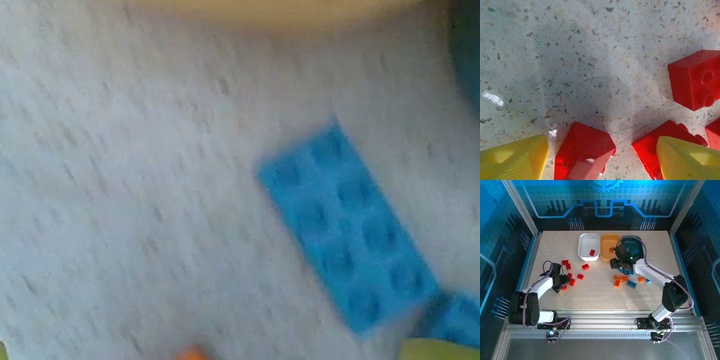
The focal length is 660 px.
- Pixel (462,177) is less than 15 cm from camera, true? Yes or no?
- no
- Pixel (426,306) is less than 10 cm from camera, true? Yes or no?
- no
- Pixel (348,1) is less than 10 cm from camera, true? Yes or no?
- no
